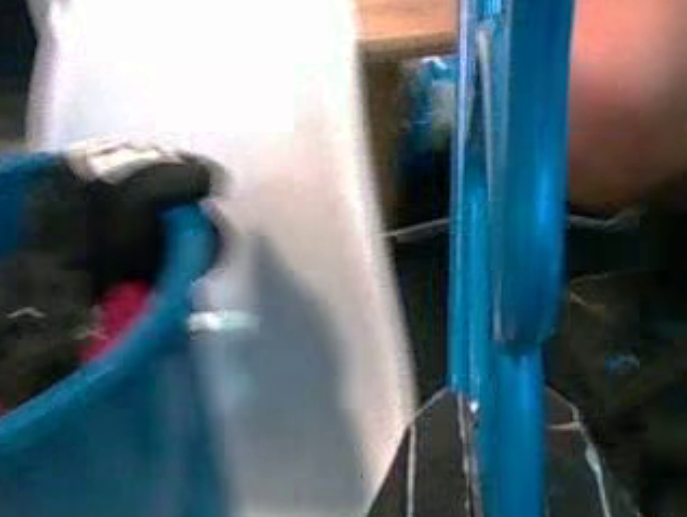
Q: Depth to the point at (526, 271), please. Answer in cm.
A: 6.8 centimetres
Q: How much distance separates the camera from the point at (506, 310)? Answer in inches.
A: 2.8 inches
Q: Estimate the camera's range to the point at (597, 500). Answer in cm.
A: 7.5 centimetres
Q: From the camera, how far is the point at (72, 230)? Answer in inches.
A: 20.6 inches
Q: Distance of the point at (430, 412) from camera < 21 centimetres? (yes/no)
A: Yes
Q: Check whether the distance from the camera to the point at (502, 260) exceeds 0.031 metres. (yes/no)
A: Yes
